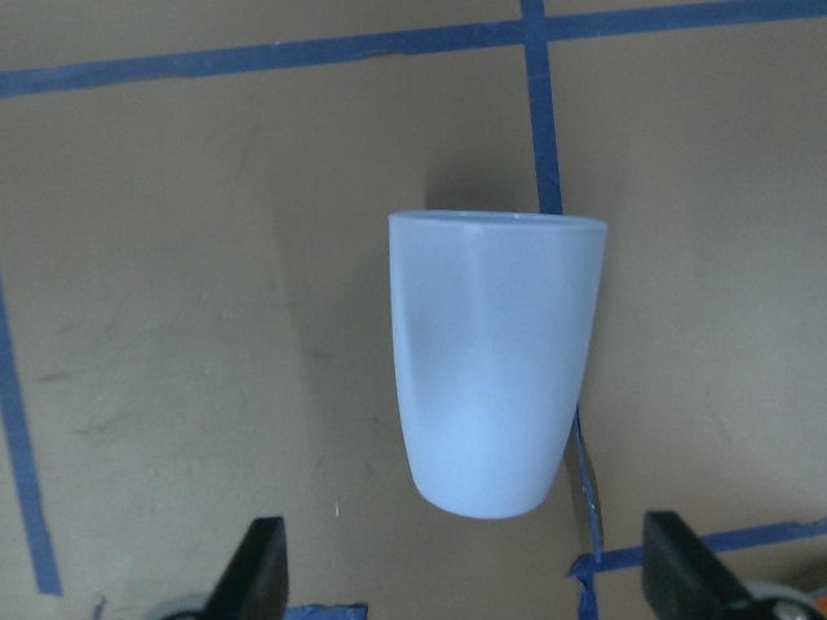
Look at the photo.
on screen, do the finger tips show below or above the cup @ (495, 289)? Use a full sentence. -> In the image, the finger tips are below the cup @ (495, 289).
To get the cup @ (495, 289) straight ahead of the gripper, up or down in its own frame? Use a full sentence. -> To aim directly at the cup @ (495, 289), the end effector must shift, in its own frame, up.
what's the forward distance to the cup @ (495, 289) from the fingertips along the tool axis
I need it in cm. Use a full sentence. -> To be level with the cup @ (495, 289), the gripper must still advance 3.6 centimeters.
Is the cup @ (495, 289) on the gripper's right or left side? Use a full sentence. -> To grasp the cup @ (495, 289), the jaws have to slide right.
